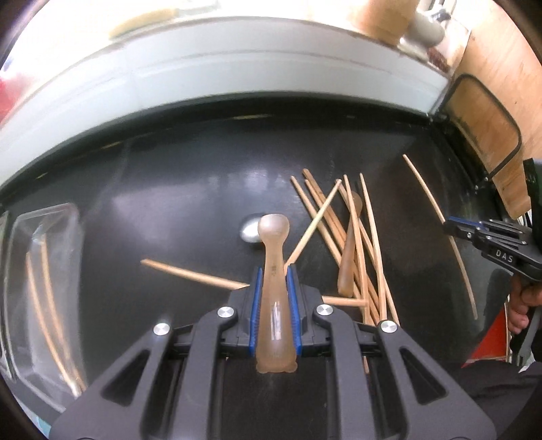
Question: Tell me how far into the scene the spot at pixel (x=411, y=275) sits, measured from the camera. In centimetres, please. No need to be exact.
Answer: 23 centimetres

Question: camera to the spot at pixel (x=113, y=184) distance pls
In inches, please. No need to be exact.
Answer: 9 inches

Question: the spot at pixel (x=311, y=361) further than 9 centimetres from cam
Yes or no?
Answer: yes

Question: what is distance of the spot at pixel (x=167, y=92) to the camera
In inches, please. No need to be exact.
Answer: 10 inches

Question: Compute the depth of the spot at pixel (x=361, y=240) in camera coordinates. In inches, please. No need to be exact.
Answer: 9 inches

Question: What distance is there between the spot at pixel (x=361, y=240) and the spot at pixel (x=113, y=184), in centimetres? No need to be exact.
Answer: 35 centimetres

